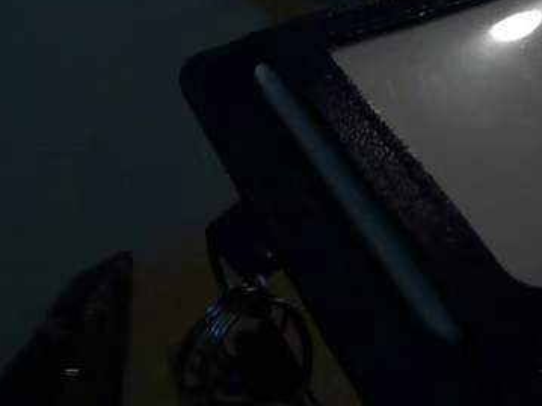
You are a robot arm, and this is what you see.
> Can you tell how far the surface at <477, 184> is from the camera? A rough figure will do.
9 centimetres
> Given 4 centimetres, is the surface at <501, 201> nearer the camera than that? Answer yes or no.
no
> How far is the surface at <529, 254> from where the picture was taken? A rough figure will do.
8 centimetres
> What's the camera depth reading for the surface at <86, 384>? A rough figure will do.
8 centimetres
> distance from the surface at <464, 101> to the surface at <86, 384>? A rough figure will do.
7 centimetres
